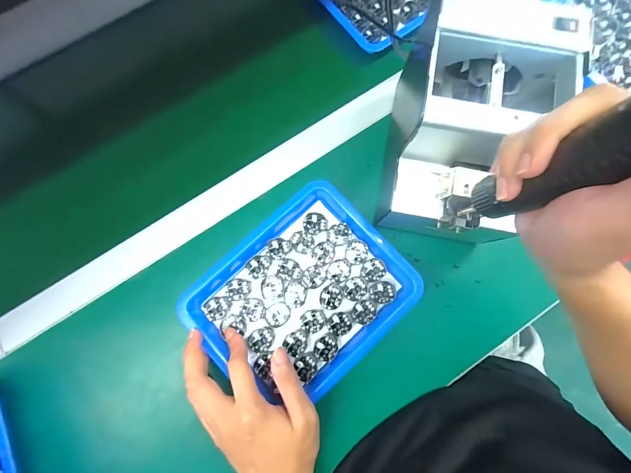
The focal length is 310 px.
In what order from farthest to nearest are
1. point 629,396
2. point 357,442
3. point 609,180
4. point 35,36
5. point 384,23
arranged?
point 35,36 > point 384,23 > point 357,442 > point 629,396 > point 609,180

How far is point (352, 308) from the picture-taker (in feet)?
1.111

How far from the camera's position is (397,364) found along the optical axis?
34.3 cm

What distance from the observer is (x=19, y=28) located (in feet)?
1.499

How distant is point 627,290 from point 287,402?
0.886 ft

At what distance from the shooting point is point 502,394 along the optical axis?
0.343 meters

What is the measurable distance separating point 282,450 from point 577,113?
0.319 meters

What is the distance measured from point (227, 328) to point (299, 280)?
93mm

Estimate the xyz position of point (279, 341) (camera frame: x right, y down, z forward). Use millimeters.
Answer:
(-38, 113, 335)

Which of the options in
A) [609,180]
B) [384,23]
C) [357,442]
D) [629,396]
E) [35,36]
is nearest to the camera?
[609,180]

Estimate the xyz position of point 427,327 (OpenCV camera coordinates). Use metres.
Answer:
(0.126, 0.102, 0.349)

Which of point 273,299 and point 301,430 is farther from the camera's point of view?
point 273,299

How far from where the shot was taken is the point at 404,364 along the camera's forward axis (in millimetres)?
342

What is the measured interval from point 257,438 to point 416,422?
15.1 centimetres

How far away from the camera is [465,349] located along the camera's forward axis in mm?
343

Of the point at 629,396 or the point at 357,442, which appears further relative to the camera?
the point at 357,442

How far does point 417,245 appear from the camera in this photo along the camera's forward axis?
368mm

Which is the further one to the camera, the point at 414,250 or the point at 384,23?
the point at 384,23

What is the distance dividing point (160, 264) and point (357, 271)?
0.750 ft

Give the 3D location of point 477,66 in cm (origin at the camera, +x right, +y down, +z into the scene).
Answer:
(15.5, -16.3, 29.3)

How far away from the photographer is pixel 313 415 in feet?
0.934

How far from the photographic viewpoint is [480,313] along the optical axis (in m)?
0.348

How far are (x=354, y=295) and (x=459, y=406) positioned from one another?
14.9 centimetres
